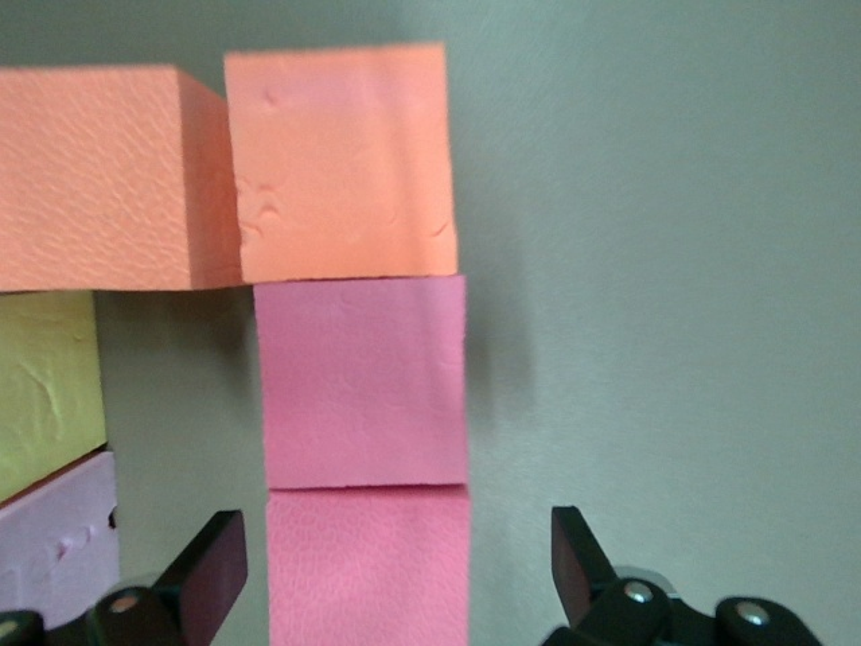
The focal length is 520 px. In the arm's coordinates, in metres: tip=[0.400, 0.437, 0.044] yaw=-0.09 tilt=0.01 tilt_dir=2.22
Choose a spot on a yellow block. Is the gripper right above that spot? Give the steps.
Yellow block: pixel (51, 413)
Going straight down, the gripper lands at: (399, 514)
Error right in the image ≈ -0.123 m
Error up in the image ≈ 0.028 m
Image right, in the arm's axes = (cos(yaw), sin(yaw)) = (cos(-0.09), sin(-0.09)) = (0.996, -0.090)
Image up, in the arm's axes = (-sin(yaw), cos(yaw)) = (0.090, 0.996)
Move = error right × image right + error up × image up = -0.123 × (0.996, -0.090) + 0.028 × (0.090, 0.996) = (-0.120, 0.039) m
Target = tip + move = (0.400, 0.437) + (-0.120, 0.039) = (0.280, 0.476) m
Length of the move = √((-0.120)² + 0.039²) = 0.126 m
Lined up (within 0.02 m)? 0.126 ≥ 0.02, so no
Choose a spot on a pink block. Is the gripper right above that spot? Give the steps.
Pink block: pixel (359, 355)
Going straight down, the gripper lands at: (399, 514)
Error right in the image ≈ -0.009 m
Error up in the image ≈ 0.053 m
Image right, in the arm's axes = (cos(yaw), sin(yaw)) = (cos(-0.09), sin(-0.09)) = (0.996, -0.090)
Image up, in the arm's axes = (-sin(yaw), cos(yaw)) = (0.090, 0.996)
Move = error right × image right + error up × image up = -0.009 × (0.996, -0.090) + 0.053 × (0.090, 0.996) = (-0.004, 0.054) m
Target = tip + move = (0.400, 0.437) + (-0.004, 0.054) = (0.396, 0.491) m
Length of the move = √((-0.004)² + 0.054²) = 0.054 m
Lined up (within 0.02 m)? 0.054 ≥ 0.02, so no
